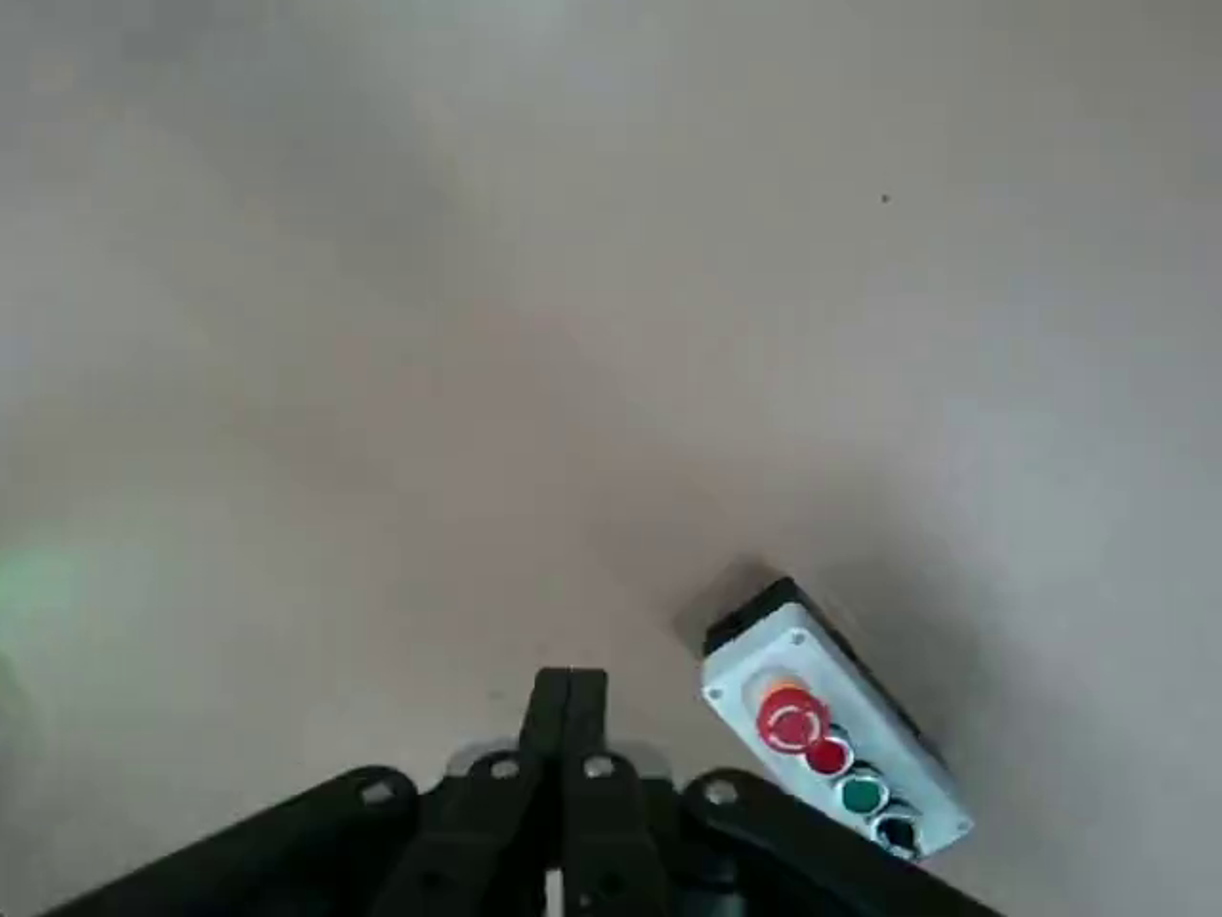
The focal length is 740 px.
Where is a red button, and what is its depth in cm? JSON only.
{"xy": [791, 721], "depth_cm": 39.0}
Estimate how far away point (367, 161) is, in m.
0.42
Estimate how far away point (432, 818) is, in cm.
10.1
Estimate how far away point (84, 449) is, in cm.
49.0
